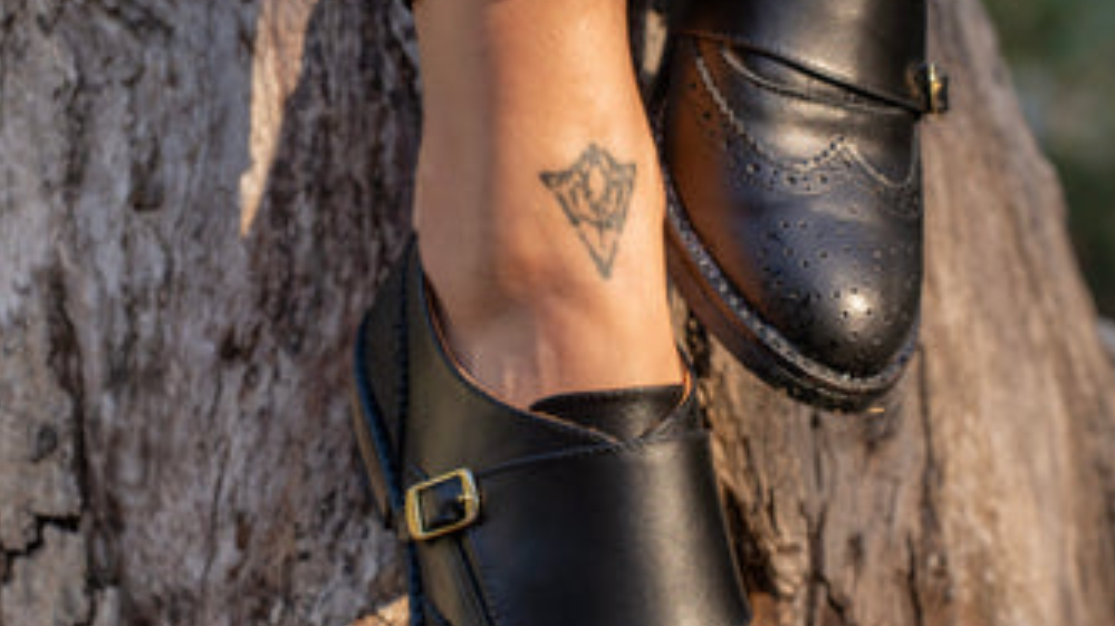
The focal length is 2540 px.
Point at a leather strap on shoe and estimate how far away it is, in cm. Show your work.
Pixel: (597, 560)
Endpoints: (423, 567), (731, 554)
Span in the image = sqrt((731 - 423)^2 + (567 - 554)^2) = 308 px
Physical span ≈ 8.9 cm
Depth = focal length * physical span / span in the image = 2540 * 8.9 / 308 = 73.4 cm
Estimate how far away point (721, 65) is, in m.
0.814
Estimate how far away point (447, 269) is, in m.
0.777
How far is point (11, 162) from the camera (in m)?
0.897
